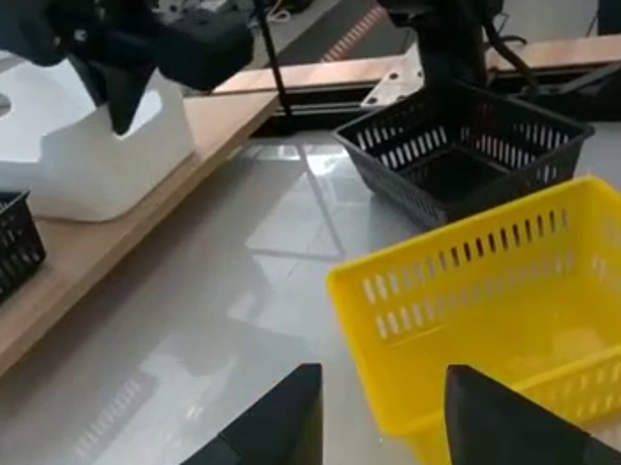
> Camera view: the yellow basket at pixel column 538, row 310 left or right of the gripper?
right
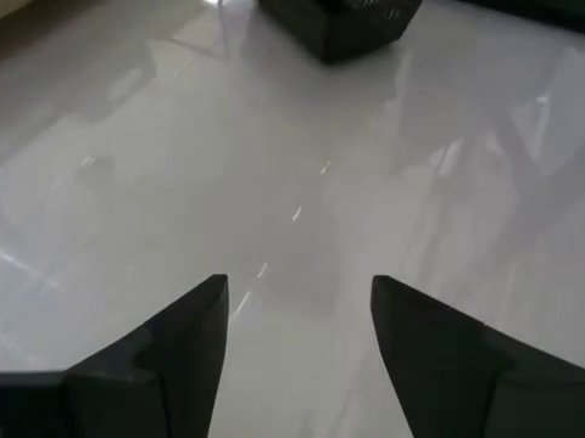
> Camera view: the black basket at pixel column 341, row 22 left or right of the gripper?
right
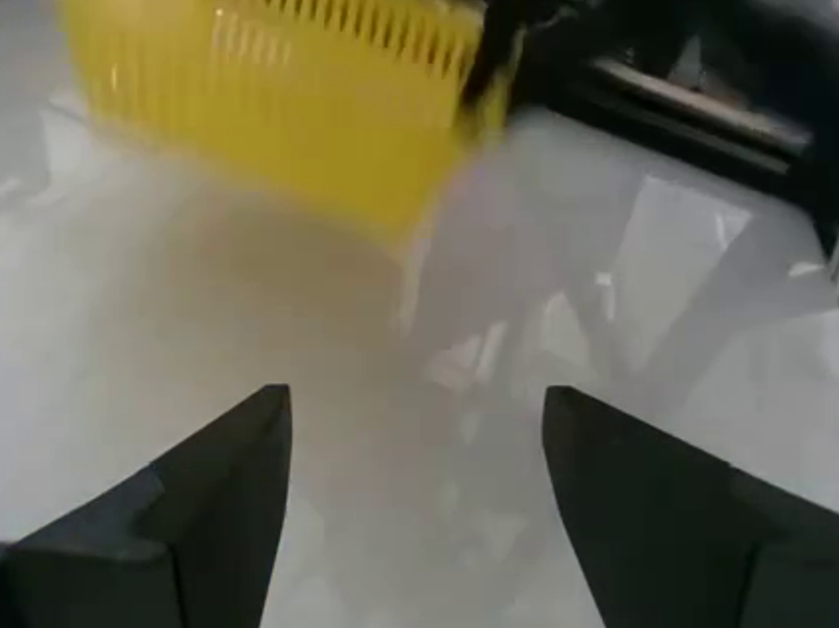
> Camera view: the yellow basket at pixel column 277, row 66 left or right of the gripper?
left
